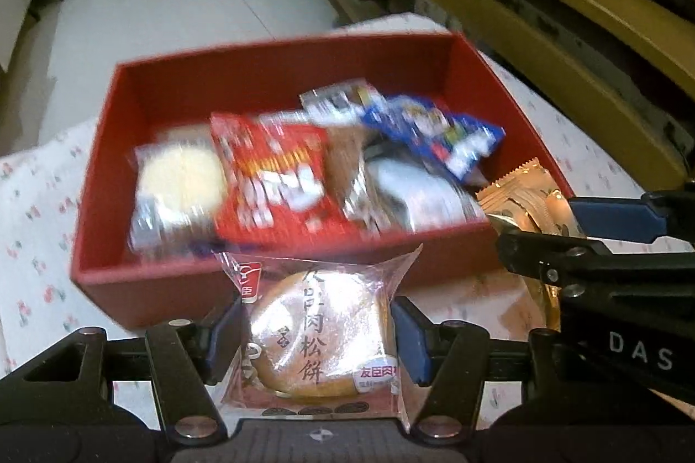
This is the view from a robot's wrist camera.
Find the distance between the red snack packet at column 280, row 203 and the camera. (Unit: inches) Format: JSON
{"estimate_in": 8.9}

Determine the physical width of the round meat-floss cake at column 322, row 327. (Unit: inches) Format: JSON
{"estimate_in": 1.9}

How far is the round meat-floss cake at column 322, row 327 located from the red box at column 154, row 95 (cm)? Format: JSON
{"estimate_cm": 25.1}

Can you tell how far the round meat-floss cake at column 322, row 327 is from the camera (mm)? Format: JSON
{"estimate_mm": 138}

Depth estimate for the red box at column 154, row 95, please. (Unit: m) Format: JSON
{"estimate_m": 0.304}

